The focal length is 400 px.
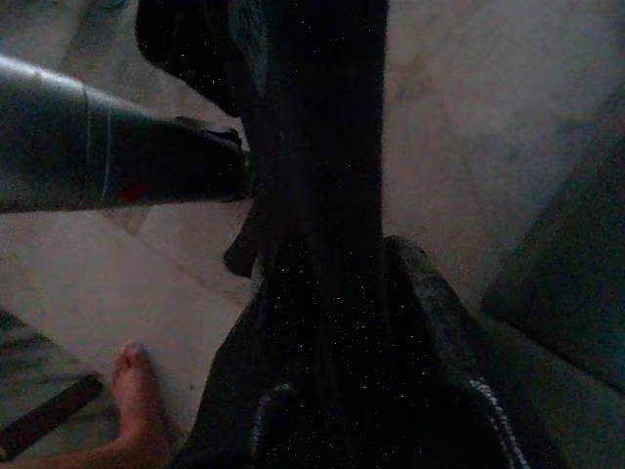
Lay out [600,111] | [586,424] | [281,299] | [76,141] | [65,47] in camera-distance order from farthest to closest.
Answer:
[65,47]
[600,111]
[586,424]
[76,141]
[281,299]

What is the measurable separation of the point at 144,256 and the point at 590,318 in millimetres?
701

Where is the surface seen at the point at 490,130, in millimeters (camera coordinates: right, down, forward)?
(306, -169, 656)

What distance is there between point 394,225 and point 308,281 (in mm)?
616

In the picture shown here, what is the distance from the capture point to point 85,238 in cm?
77.2

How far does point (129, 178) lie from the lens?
0.261 meters

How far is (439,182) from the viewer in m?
0.664

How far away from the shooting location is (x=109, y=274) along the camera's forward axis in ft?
2.509

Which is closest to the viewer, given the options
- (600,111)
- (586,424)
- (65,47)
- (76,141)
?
(76,141)

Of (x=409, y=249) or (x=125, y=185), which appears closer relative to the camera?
(x=409, y=249)

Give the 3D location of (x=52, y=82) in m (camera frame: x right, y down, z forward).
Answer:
(-0.147, -0.084, 0.221)

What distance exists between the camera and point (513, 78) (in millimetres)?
651

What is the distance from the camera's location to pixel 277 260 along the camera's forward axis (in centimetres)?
7.9

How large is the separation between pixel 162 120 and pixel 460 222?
52.5 centimetres

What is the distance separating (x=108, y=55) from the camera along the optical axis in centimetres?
75.4

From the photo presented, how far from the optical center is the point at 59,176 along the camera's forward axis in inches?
8.58

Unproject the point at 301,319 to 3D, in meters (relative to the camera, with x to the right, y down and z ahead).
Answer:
(-0.002, 0.015, 0.067)

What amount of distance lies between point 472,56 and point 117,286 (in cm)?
77.5

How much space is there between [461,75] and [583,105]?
20.8 cm

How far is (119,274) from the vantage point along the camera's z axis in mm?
761

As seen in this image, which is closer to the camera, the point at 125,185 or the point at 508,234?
the point at 125,185

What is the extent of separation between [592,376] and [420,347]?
328 millimetres
